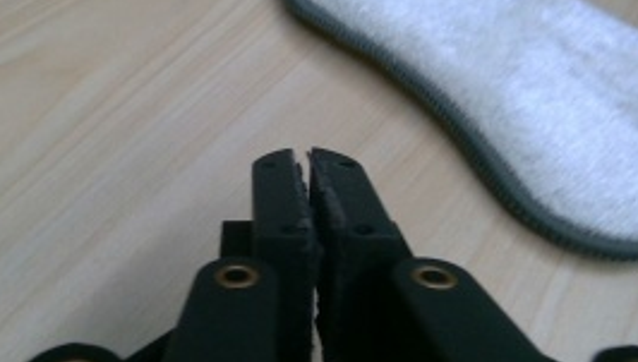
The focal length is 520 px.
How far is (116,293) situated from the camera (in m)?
0.134

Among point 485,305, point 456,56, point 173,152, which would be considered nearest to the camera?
point 485,305

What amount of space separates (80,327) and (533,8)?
18.5 centimetres

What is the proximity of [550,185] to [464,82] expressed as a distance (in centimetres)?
4.2

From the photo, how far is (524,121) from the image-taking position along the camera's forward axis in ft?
0.578

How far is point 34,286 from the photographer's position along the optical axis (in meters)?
0.130

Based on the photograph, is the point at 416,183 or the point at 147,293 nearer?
the point at 147,293

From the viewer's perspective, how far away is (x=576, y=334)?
15.9 cm

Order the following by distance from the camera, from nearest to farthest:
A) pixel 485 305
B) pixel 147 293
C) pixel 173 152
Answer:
pixel 485 305, pixel 147 293, pixel 173 152

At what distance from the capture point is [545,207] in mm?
169

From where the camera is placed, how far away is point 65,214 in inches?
5.52

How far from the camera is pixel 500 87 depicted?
0.592 feet

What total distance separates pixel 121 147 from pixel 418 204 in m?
0.094

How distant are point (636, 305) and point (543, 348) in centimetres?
3.5

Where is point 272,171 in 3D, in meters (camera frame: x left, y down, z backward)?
(0.009, -0.002, -0.098)

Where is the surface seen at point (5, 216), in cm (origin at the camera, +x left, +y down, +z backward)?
(8.7, 1.0, -13.6)

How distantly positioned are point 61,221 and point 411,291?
4.28 inches

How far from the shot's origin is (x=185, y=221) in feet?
0.484

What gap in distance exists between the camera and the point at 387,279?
0.075 m

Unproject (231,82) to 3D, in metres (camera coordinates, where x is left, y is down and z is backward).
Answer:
(0.030, -0.033, -0.174)

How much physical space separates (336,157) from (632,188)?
114mm

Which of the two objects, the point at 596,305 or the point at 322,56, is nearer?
the point at 596,305
